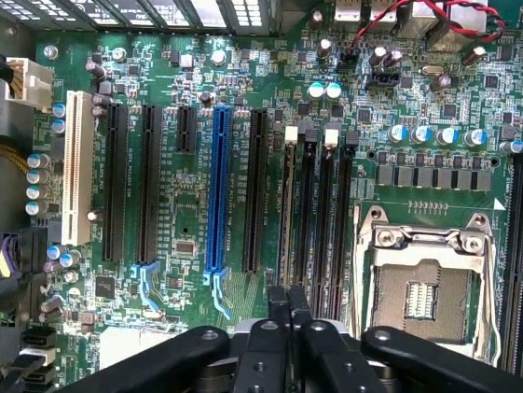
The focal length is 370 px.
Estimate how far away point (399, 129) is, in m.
0.19
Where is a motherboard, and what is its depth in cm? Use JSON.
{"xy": [192, 199], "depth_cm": 21.2}
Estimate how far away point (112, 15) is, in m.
0.19
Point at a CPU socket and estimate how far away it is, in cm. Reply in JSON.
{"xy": [423, 287], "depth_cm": 20.1}
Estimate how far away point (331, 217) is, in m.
0.20
